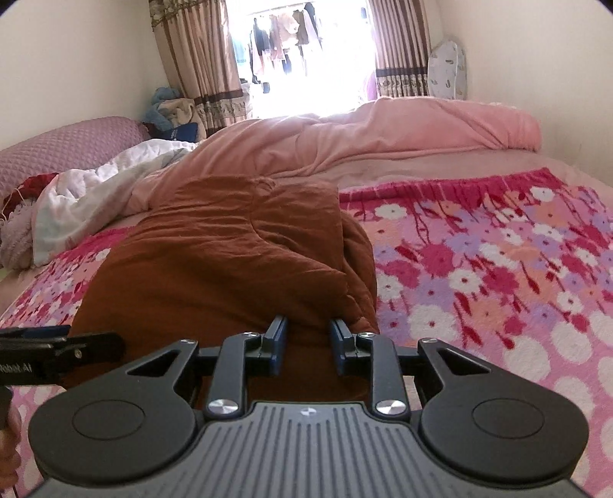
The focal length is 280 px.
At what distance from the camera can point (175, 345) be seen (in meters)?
0.08

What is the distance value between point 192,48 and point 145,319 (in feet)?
8.47

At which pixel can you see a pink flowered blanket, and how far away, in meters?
(498,268), 0.264 meters

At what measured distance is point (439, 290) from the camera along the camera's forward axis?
25.9 cm

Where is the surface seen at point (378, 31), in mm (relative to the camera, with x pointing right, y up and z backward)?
(578, 1844, -1717)

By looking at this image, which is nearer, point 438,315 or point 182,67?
point 438,315

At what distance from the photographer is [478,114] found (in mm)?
635

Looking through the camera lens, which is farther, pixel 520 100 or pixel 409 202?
pixel 520 100

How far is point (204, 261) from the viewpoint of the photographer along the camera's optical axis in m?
0.17

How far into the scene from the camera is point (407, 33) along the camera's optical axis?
5.524ft

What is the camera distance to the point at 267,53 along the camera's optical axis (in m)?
2.34

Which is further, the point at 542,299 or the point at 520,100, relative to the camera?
the point at 520,100

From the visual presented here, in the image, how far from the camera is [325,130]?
760mm

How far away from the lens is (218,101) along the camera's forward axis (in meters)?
1.96

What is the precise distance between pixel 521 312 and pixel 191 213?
325 mm

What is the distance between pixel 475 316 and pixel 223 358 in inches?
9.10

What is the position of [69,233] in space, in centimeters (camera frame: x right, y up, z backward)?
(-71.6, 7.2, -62.7)

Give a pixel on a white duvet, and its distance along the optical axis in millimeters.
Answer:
[95,191], 724 millimeters

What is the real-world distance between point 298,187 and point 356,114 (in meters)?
0.67
